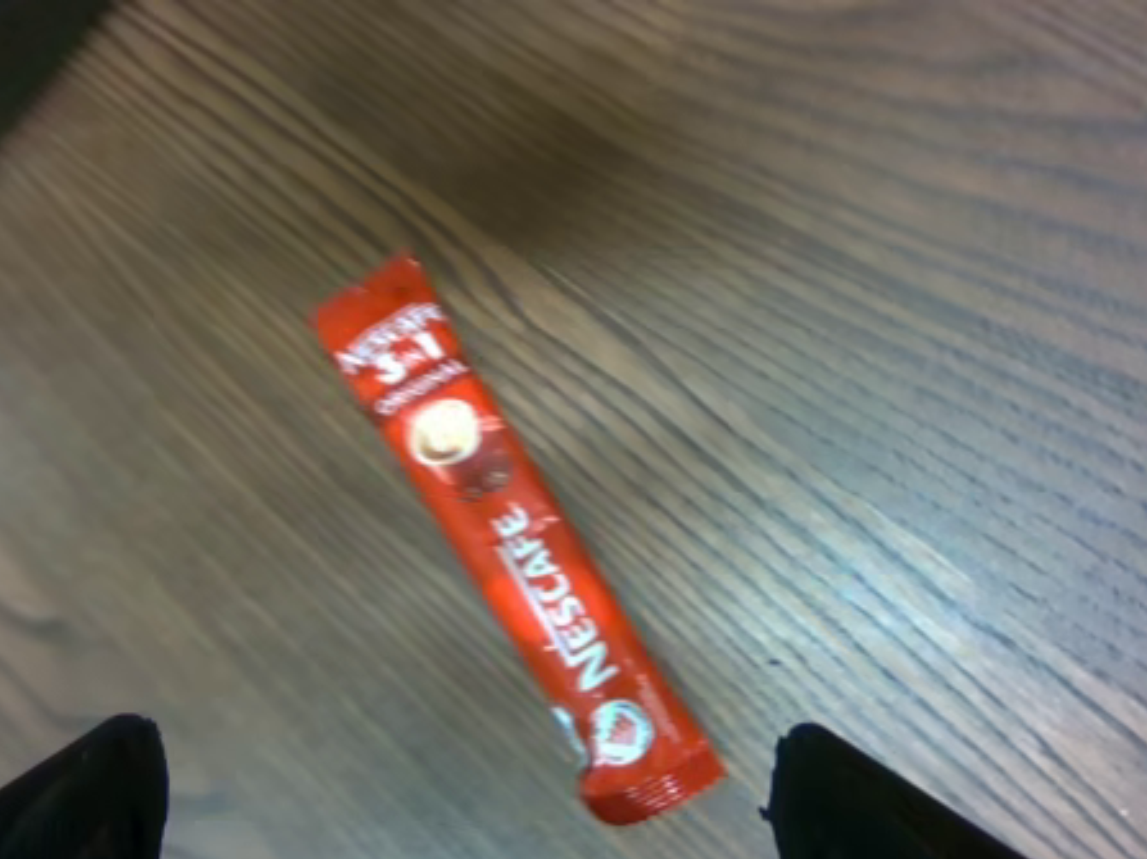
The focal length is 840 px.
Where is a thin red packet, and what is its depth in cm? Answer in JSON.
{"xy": [650, 765], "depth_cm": 19.2}
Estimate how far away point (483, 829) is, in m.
0.21
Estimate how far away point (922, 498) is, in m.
0.20
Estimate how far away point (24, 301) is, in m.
0.26
